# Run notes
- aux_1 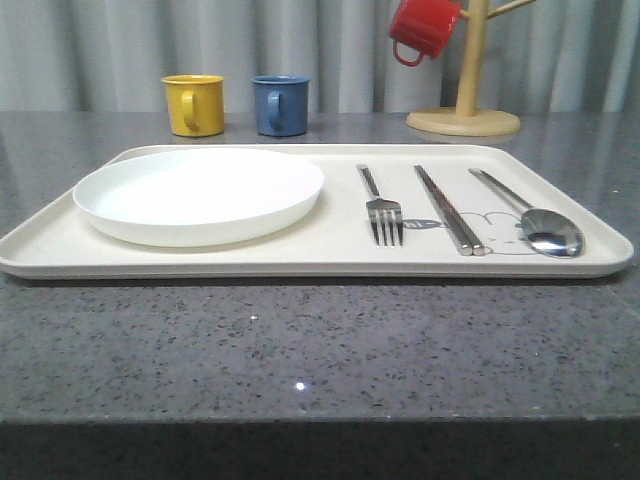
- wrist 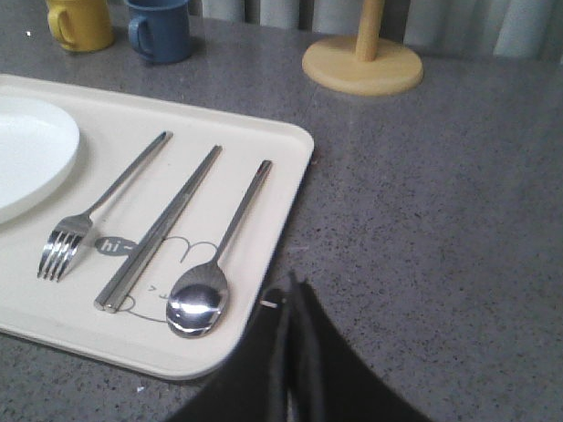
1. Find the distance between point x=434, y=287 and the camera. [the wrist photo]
about 12.1 inches
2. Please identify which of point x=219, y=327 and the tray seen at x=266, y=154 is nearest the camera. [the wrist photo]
point x=219, y=327
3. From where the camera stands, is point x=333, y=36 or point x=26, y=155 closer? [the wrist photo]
point x=26, y=155
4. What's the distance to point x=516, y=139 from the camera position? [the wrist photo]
about 17.7 inches
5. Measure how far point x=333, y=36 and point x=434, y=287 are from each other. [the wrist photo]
about 17.3 inches
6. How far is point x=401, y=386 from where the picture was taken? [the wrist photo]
about 10.1 inches
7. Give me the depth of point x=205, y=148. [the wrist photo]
about 16.5 inches
